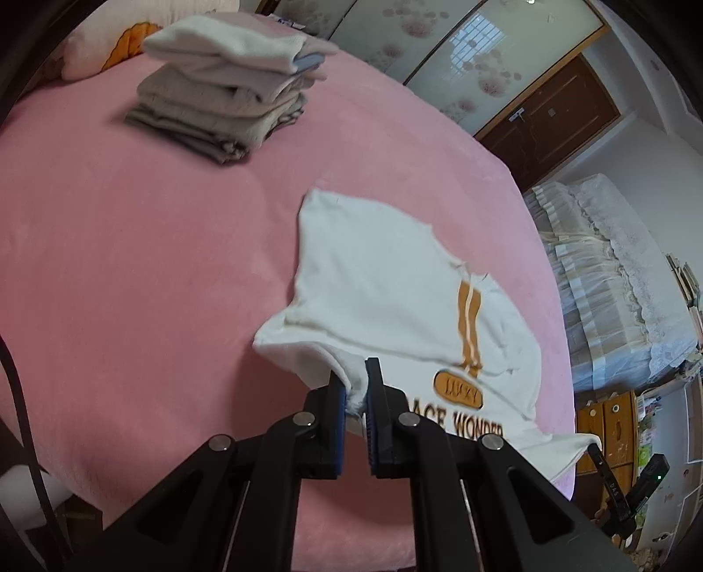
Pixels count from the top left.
[request] What distance separates the surface at <238, 184> from the surface at <223, 235>? Roughly is fine.
[reply] approx. 9cm
[request] Checking: how far is the surface at <238, 184> from my camera right now? Roughly is fine.
[reply] approx. 30cm
[request] From the camera's point of view, is the surface at <369, 249> more than 10cm away? Reply YES or NO.
[reply] YES
[request] depth from camera for the surface at <240, 178>
Roughly is fine.
[reply] approx. 30cm
[request] the surface at <223, 235> or the surface at <326, 186> nearer to camera
[reply] the surface at <223, 235>
[request] distance from camera to the surface at <242, 194>? Roughly is fine.
[reply] approx. 29cm
[request] Compute the norm of the vector from the surface at <369, 249> to the surface at <176, 420>. Roughly is fine.
[reply] approx. 28cm
[request] How far back from the lens is the surface at <176, 420>? Roughly is fine.
[reply] approx. 16cm
